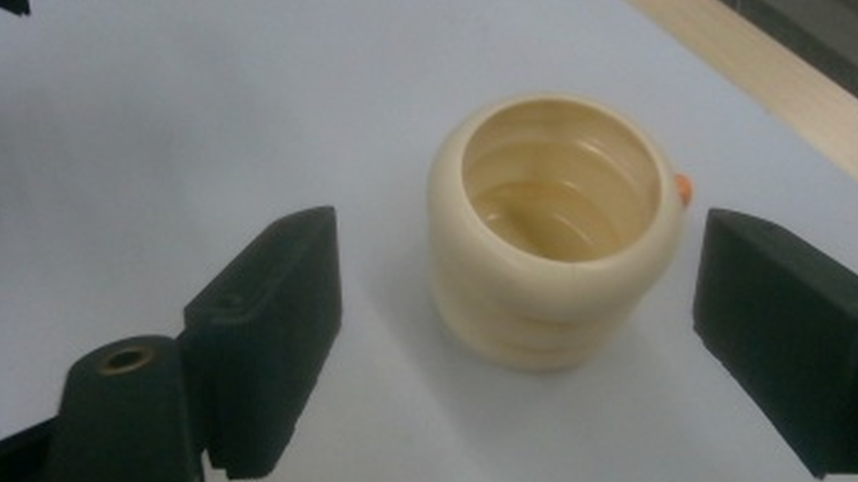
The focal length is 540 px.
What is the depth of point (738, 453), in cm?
25.3
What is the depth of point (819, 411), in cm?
7.1
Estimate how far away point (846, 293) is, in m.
0.070
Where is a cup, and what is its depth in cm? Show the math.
Location: (559, 200)
Endpoints: (454, 331), (624, 118)
Apparent size = sqrt((624 - 454)^2 + (331 - 118)^2) = 273 px
Real size: about 12.6 cm
Depth = focal length * real size / apparent size = 540 * 12.6 / 273 = 24.9 cm
